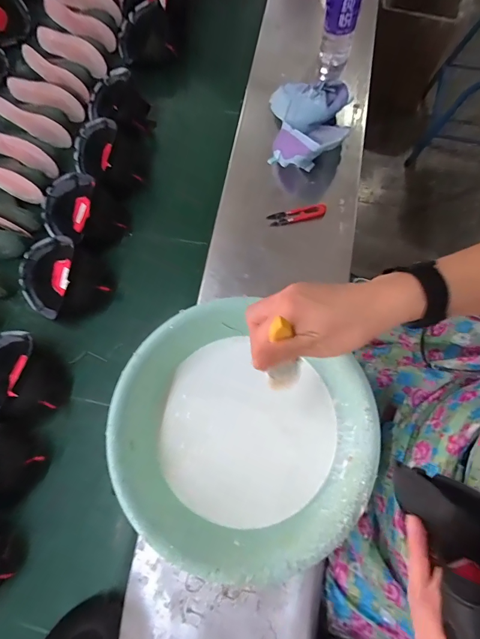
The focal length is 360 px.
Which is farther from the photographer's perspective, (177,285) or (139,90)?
(139,90)

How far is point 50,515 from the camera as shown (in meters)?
0.532

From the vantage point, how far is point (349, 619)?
0.451 meters

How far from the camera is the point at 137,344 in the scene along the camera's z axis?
60.9cm

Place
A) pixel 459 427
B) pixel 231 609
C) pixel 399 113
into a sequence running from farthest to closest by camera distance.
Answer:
pixel 399 113 > pixel 231 609 > pixel 459 427

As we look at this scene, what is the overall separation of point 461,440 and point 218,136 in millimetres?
631

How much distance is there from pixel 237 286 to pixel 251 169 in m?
0.224

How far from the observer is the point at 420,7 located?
1.191 metres

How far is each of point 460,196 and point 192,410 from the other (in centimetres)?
145.6

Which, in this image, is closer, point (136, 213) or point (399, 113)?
point (136, 213)

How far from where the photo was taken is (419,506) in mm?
284

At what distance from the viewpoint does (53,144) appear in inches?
27.76

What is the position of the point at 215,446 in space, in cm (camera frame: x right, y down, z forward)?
(-3.4, 18.0, 50.6)

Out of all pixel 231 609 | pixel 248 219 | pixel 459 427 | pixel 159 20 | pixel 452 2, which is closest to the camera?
pixel 459 427

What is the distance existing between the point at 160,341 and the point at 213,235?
0.238m

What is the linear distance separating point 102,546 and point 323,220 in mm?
615

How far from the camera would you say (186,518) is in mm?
440

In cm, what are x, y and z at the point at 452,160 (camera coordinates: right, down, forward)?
(84.6, -63.3, 143.1)

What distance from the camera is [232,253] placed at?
0.610m

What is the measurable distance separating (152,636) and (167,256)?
55.4cm

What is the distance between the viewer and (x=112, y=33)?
2.455 feet

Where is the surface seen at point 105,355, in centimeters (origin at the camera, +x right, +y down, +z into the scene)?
(-22.4, 6.1, 59.8)

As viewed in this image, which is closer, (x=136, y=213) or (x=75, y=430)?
(x=75, y=430)
